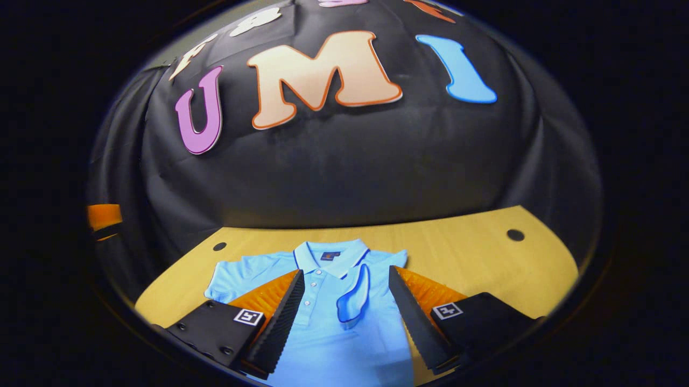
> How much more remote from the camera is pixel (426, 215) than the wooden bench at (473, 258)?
around 17.2 centimetres
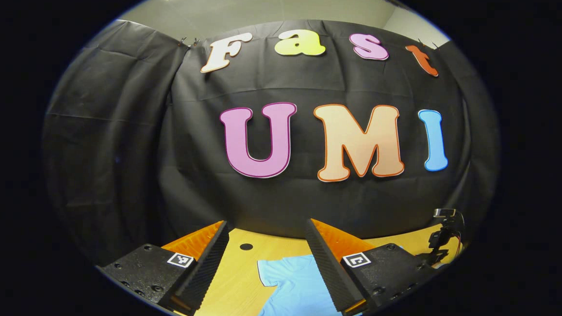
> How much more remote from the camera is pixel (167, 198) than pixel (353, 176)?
around 12.9 centimetres
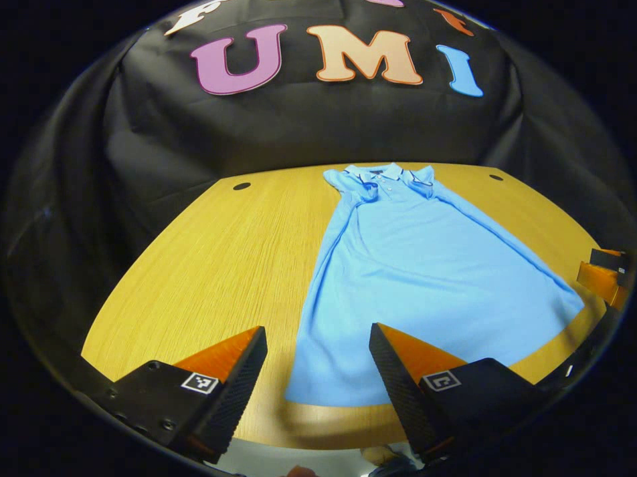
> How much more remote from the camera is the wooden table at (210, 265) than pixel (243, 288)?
around 4.1 centimetres
